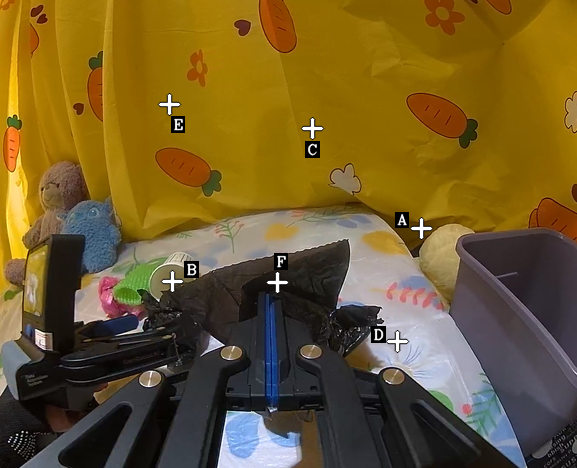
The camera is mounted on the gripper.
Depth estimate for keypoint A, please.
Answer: 51.4 centimetres
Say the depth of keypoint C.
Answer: 40.3 centimetres
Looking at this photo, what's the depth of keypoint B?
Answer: 32.2 centimetres
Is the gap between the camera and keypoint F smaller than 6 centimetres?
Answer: no
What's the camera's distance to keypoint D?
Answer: 22.9 centimetres
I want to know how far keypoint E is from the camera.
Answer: 48.1 centimetres
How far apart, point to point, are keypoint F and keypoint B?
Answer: 24.5 centimetres
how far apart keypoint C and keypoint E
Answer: 32.3 centimetres
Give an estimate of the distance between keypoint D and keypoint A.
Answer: 35.4 centimetres
